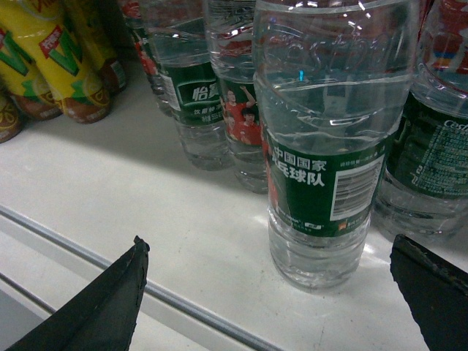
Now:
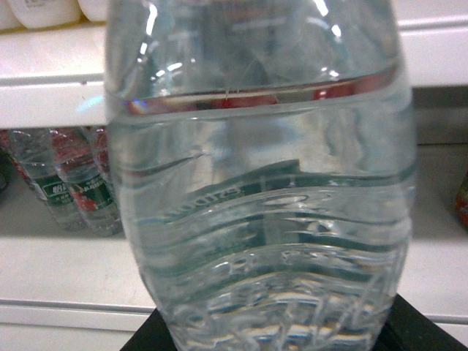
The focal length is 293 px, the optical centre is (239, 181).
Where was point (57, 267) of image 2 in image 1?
[180, 226]
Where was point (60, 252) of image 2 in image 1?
[185, 201]
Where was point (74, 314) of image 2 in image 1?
[203, 328]
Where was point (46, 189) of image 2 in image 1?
[182, 89]
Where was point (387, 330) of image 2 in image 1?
on the gripper
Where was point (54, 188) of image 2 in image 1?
[195, 90]
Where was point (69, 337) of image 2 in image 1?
out of view
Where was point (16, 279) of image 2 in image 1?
[122, 229]
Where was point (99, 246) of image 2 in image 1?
[247, 206]
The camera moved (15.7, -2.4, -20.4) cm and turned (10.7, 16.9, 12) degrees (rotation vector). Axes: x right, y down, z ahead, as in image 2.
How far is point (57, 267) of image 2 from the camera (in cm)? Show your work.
Match in image 1: (180, 226)
Lens distortion: small
Without the rotation = (180, 226) rotated by (-10.7, -16.9, -12) degrees = (95, 316)
Disparity in y = 316 - 267 = 49 px
Pixels from centre = 316 - 181 = 135 px
Depth = (focal length · move down - pixels from centre · move ahead) / disparity = (293 · (-2.4) - 135 · (-20.4)) / 49 = (-703.2 - (-2754)) / 49 = 2050.8 / 49 = 41.9 cm
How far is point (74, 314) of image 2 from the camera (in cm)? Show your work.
Match in image 1: (203, 328)
Lens distortion: small
Without the rotation = (203, 328) rotated by (-10.7, -16.9, -12) degrees = (144, 435)
Disparity in y = 435 - 314 = 121 px
Pixels from centre = 435 - 181 = 254 px
Depth = (focal length · move down - pixels from centre · move ahead) / disparity = (293 · (-2.4) - 254 · (-20.4)) / 121 = (-703.2 - (-5181.6)) / 121 = 4478.4 / 121 = 37.0 cm
